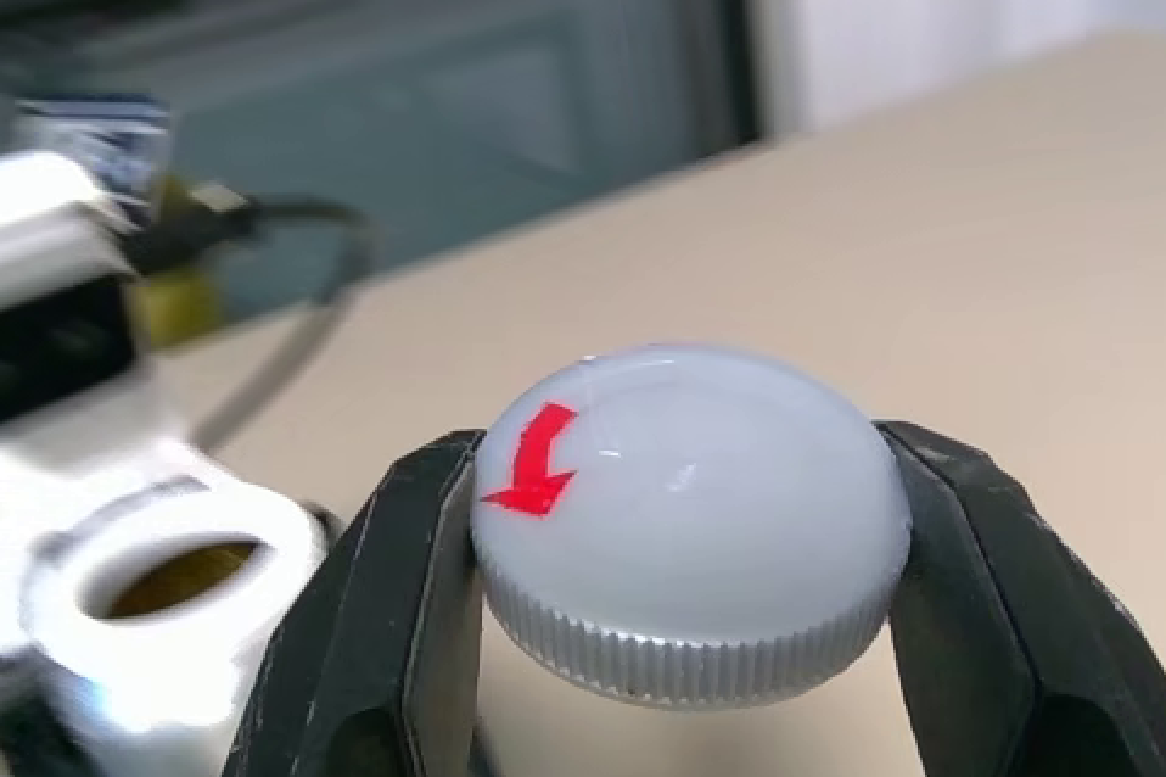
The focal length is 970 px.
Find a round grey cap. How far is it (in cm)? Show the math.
Position in the image: (692, 515)
Opposite edges: (473, 528), (911, 528)
Span in the image = 911 - 473 = 438 px
Real span ≈ 5.0 cm
Distance from the camera = focal length * real span / span in the image = 970 * 5.0 / 438 = 11.1 cm
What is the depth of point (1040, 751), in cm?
8.2
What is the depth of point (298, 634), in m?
0.086
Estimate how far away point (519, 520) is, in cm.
10.9
